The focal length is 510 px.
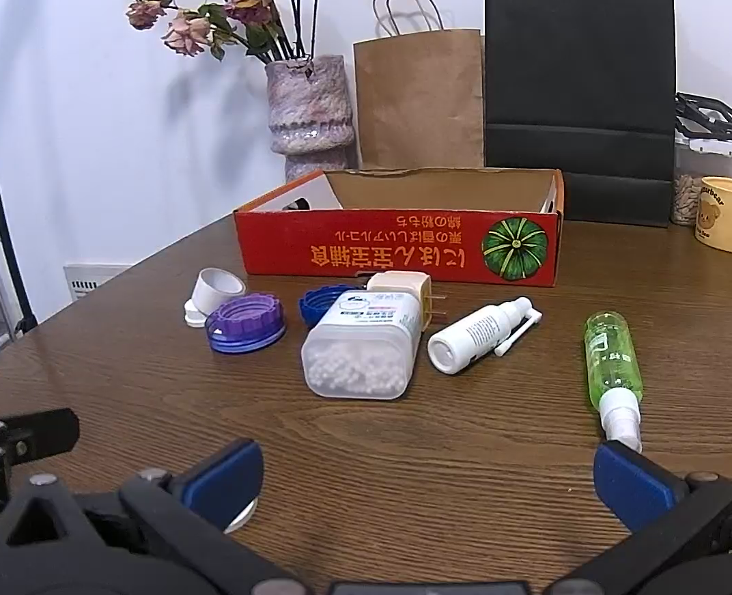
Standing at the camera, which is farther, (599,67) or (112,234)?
(112,234)

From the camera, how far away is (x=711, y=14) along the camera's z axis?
1.727 ft

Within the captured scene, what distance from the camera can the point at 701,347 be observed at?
31.8 cm

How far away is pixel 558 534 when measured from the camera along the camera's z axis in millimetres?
197

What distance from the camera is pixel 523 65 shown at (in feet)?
1.923

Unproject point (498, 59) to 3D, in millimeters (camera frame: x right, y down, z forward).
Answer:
(164, -313, 596)

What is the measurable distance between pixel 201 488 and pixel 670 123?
2.144ft

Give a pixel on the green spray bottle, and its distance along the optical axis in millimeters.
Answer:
[612, 364], 262 millimeters

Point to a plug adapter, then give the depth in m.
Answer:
(415,283), 0.372 m

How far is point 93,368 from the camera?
15.22 inches

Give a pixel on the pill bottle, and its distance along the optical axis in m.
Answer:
(360,347), 0.303 m

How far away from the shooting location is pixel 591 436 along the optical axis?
0.830 ft

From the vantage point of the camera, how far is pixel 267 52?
72.8cm

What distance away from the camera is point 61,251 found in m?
1.276

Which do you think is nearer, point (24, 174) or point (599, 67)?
point (599, 67)

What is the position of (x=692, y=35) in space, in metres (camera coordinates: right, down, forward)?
(0.459, -0.396, 0.554)

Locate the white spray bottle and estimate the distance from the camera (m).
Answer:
(483, 333), 0.328 m

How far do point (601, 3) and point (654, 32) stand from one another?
0.076m

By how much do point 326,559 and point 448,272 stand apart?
1.020 ft

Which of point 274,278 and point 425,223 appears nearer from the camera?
point 425,223

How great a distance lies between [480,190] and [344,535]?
518mm
